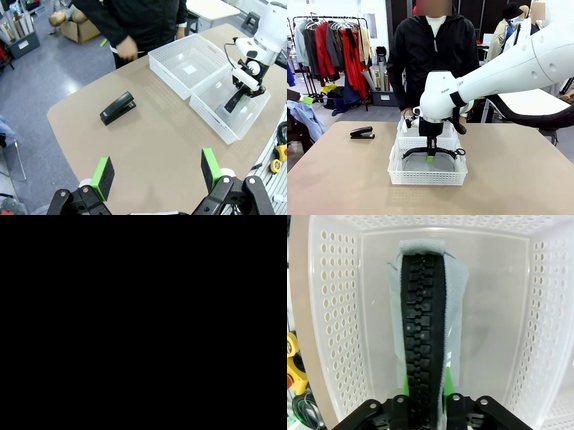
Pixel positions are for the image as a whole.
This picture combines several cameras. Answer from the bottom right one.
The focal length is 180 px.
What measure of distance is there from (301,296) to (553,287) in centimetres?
29.9

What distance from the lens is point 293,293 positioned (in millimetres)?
205

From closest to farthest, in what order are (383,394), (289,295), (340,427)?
(340,427) → (383,394) → (289,295)

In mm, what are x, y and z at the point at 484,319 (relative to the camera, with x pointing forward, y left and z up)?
(193, -59, 3)

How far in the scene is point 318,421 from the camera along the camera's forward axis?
428mm

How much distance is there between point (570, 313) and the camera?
0.384ft

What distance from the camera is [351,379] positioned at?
182 millimetres

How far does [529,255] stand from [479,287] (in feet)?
0.227

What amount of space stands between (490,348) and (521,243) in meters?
0.124

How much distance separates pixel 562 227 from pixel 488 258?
0.281 ft

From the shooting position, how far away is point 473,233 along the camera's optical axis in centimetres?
16.9

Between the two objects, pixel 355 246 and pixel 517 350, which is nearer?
pixel 355 246

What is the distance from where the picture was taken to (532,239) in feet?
0.520

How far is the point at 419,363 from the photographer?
0.092m

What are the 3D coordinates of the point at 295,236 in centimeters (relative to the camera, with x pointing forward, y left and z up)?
(18.2, 18.7, 12.2)

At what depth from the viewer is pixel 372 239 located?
0.178m

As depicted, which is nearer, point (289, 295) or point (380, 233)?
point (380, 233)
